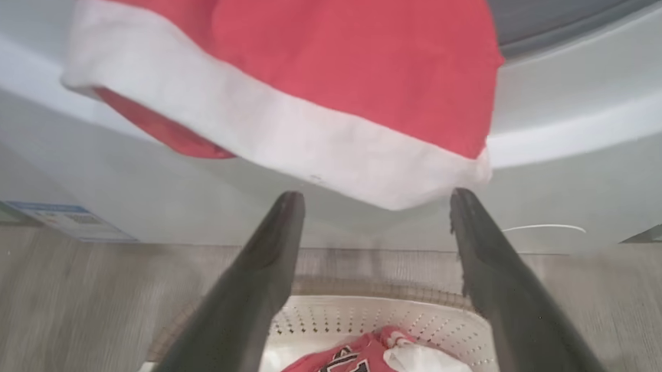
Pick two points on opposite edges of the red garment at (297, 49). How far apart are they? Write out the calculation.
Actual span: about 15.6 cm
Edge pixels: (71, 49), (497, 49)
Apparent span = 497 - 71 = 426 px
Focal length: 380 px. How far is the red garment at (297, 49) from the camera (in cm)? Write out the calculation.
Distance = focal length * actual span / apparent span = 380 * 15.6 / 426 = 13.9 cm
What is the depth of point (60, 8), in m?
0.160
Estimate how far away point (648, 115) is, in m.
0.213
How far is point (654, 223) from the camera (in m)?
0.364
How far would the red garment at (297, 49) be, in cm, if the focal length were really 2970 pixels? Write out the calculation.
Distance = focal length * actual span / apparent span = 2970 * 15.6 / 426 = 108.8 cm
